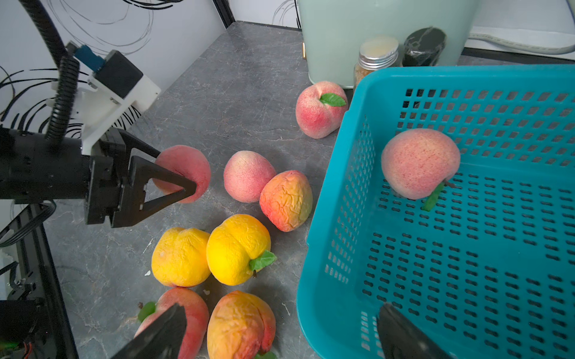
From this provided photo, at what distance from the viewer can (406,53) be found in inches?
9.13

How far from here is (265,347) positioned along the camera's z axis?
0.673 feet

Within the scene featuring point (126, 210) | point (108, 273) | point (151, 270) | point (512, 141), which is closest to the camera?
point (126, 210)

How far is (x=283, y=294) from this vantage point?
0.828 ft

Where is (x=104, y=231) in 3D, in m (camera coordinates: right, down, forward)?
(-0.348, 0.097, 0.393)

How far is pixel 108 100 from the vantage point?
0.18 m

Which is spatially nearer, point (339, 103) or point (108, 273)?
point (339, 103)

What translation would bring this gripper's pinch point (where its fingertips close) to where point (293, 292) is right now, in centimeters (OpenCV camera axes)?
(1.4, 8.2, 15.5)

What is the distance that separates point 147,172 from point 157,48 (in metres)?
0.54

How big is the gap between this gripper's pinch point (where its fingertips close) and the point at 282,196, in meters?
0.15

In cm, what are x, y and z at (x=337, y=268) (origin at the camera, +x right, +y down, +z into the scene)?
(5.3, 8.1, 19.2)

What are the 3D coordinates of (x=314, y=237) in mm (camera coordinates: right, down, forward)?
(27, 46, 169)

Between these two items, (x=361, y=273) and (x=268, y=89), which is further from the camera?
(x=268, y=89)

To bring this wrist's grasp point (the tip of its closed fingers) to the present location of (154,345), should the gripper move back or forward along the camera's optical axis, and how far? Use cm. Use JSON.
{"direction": "back", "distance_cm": 2.6}

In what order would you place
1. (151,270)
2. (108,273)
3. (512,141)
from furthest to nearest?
(108,273) → (151,270) → (512,141)

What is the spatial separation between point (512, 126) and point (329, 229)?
0.22 m

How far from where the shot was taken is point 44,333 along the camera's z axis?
1.031 ft

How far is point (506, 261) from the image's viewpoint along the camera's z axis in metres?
0.20

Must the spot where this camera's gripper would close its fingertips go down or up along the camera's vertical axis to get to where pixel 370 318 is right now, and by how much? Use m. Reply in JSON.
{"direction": "down", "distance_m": 0.078}

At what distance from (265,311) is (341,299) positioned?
81 mm

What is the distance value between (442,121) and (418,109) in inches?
1.18

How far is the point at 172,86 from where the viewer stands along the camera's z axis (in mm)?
562

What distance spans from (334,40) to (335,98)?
8.4cm

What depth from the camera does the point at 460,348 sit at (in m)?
0.18

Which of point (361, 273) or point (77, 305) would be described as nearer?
point (361, 273)

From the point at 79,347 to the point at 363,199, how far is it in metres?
0.46

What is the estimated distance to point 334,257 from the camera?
0.604ft
